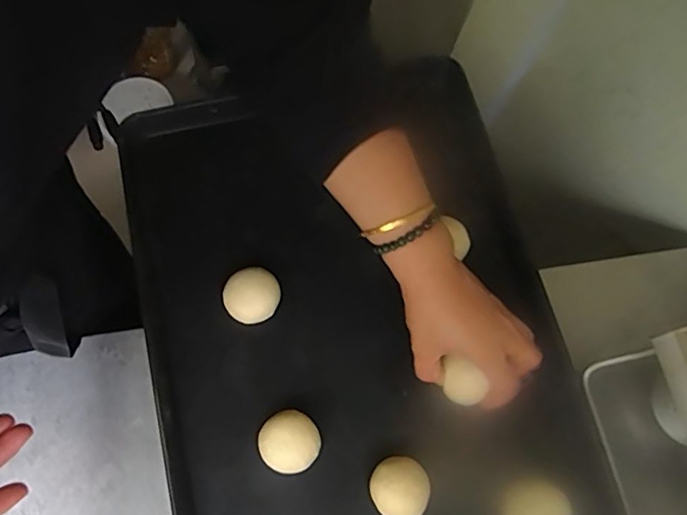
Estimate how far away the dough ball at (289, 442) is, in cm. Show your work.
Edge pixels: (289, 409), (289, 475)
Real span ≈ 6.4 cm
Span in pixels = 475 − 409 = 66 px
Focal length ≈ 530 px
Depth = focal length × real span ÷ span in pixels = 530 × 6.4 ÷ 66 = 51.4 cm
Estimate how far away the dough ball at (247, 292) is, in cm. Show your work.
Edge pixels: (221, 296), (281, 296)
Real span ≈ 6.3 cm
Span in pixels = 281 − 221 = 60 px
Depth = focal length × real span ÷ span in pixels = 530 × 6.3 ÷ 60 = 55.6 cm
